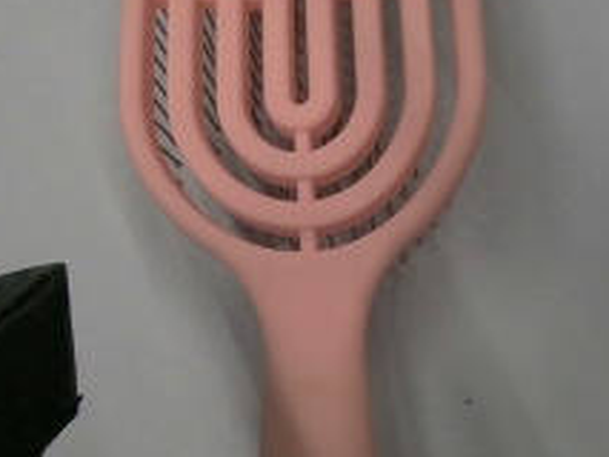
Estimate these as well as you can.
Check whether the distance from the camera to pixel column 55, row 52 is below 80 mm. nope
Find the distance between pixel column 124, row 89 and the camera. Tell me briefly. Maybe 126 mm.
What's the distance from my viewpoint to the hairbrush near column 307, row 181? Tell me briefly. 123 mm, roughly.
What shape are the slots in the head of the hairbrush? Nested U shapes
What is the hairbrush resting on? The hairbrush is resting on a plain light grey surface.
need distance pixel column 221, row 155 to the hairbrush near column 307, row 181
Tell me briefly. About 19 mm apart.
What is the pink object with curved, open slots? It is a hairbrush, seen from the back.
